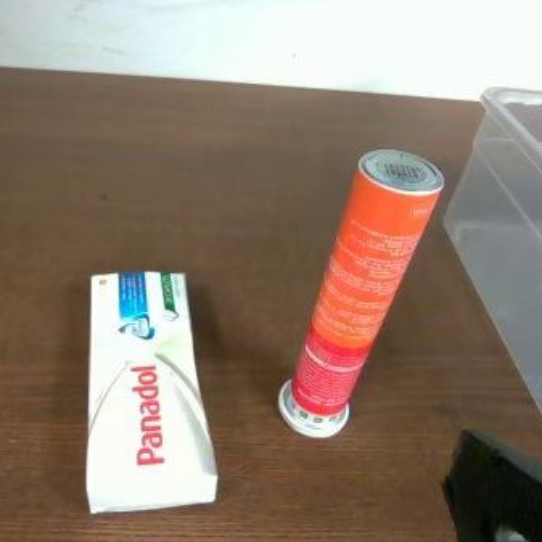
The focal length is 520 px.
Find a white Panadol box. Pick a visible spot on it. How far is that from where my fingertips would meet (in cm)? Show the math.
Where the fingertips would meet: at (197, 462), depth: about 9.5 cm
White Panadol box: at (148, 443), depth: about 21.0 cm
Forward = object depth - fingertip depth = 21.0 - 9.5 = 11.5 cm
Right of the fingertips: about -2.1 cm
Down from the fingertips: about 3.3 cm
Total distance = sqrt(forward^2 + right^2 + down^2) = sqrt(11.5^2 + (-2.1)^2 + 3.3^2) = 12.1 cm
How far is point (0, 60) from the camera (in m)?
0.547
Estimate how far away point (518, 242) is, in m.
0.303
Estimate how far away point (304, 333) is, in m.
0.301
